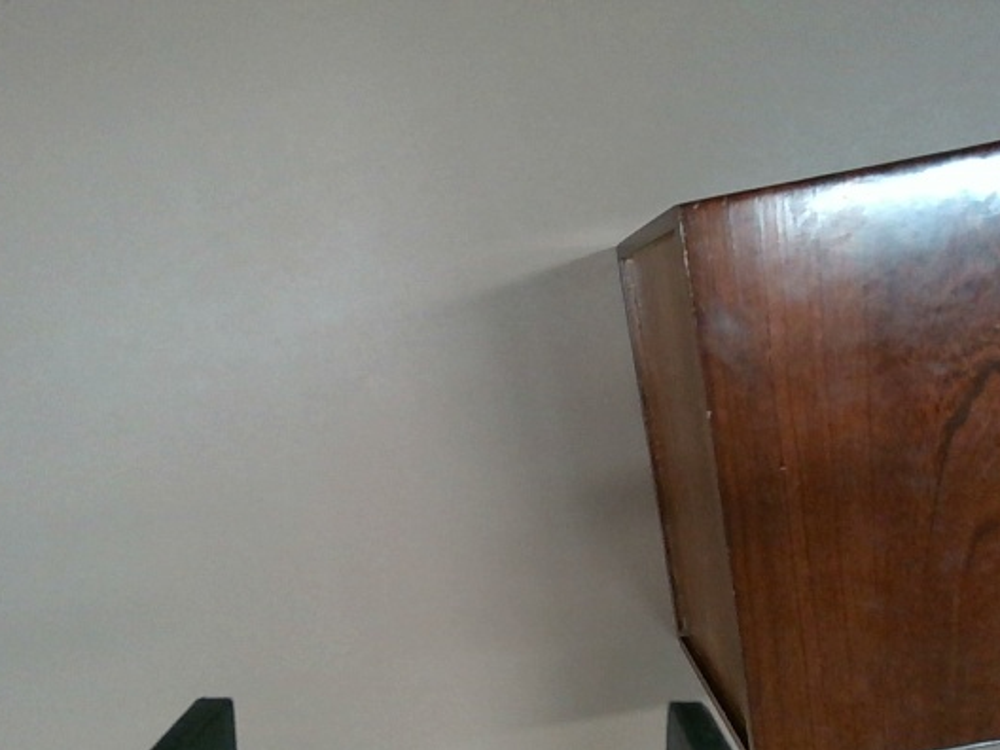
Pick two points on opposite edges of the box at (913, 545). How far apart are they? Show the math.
Physical span ≈ 33.8 cm
Edge pixels: (853, 172), (946, 746)
Span in the image = √((946 − 853)² + (746 − 172)²) = 581 px
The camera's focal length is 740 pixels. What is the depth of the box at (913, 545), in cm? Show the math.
Distance = focal length × physical span / span in the image = 740 × 33.8 / 581 = 43.0 cm
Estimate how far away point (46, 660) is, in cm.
65.9
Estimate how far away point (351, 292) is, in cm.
60.1
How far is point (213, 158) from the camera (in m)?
0.58
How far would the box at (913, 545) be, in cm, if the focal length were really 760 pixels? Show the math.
Distance = focal length × physical span / span in the image = 760 × 33.8 / 581 = 44.2 cm
